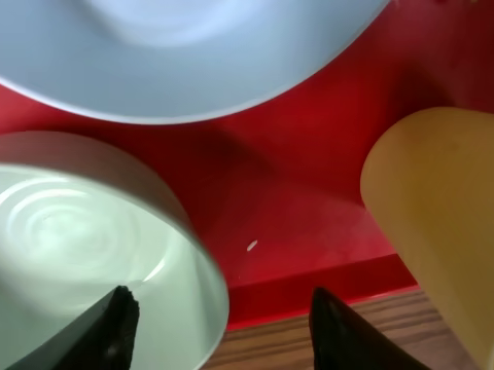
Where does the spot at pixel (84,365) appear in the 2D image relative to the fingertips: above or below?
Below.
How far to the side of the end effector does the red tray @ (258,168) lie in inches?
Right 0.6 inches.
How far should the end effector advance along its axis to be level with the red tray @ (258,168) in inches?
Roughly 2.3 inches.
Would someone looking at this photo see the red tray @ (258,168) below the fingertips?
No.
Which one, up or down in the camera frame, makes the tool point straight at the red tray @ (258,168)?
Up.
